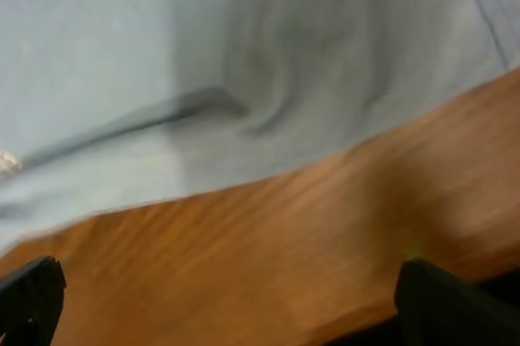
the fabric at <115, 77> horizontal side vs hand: left
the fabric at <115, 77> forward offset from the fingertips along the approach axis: 10.2 centimetres
